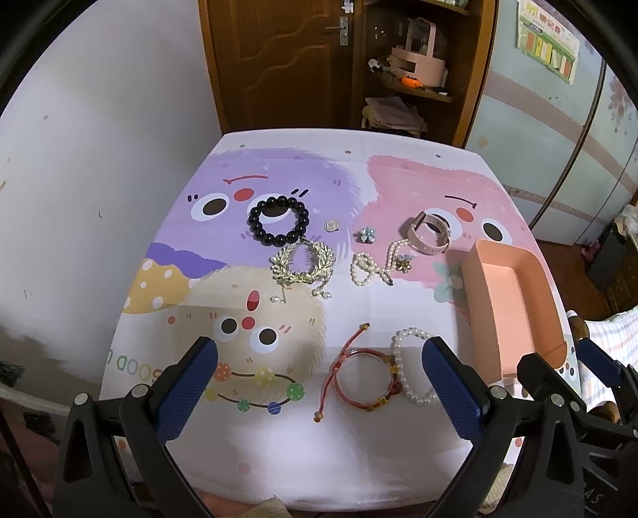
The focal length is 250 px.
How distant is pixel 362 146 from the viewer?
18.42 inches

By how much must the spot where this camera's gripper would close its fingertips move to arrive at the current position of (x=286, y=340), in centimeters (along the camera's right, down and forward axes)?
(-3.1, 3.7, 11.2)

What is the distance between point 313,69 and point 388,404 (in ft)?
5.125

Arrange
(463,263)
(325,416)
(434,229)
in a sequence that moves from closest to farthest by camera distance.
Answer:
(325,416) → (463,263) → (434,229)

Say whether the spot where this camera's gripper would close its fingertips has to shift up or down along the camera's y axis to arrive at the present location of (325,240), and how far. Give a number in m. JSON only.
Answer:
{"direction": "up", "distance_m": 0.073}

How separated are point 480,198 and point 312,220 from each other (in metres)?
0.335

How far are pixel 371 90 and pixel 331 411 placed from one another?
1569mm

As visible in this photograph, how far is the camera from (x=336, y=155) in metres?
0.442

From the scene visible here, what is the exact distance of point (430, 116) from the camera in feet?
3.092

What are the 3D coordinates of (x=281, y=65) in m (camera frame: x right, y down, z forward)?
(-0.207, -1.192, 1.045)

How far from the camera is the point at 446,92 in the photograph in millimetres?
706

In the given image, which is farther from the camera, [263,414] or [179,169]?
[179,169]

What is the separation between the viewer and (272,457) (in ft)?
0.575

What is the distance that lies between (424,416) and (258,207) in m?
0.335

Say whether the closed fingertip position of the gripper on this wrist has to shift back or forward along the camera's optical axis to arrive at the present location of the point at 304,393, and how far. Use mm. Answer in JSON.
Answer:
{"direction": "forward", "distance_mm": 82}

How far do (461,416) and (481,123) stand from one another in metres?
1.104

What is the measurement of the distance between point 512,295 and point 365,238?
230 mm

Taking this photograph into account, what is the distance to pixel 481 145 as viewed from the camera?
0.789m

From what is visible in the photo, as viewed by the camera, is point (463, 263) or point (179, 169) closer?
point (463, 263)

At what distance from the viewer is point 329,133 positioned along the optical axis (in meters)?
0.501

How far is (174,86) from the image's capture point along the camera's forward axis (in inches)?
30.47

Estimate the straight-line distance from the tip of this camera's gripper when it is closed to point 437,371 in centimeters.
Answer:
6.6

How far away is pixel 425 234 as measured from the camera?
0.326m

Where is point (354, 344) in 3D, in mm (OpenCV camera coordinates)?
(38, 75, 240)

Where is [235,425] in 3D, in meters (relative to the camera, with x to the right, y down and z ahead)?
(-0.078, 0.147, 0.191)

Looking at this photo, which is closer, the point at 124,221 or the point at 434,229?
the point at 434,229

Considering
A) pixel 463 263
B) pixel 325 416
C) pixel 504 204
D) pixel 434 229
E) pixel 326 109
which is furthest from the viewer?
pixel 326 109
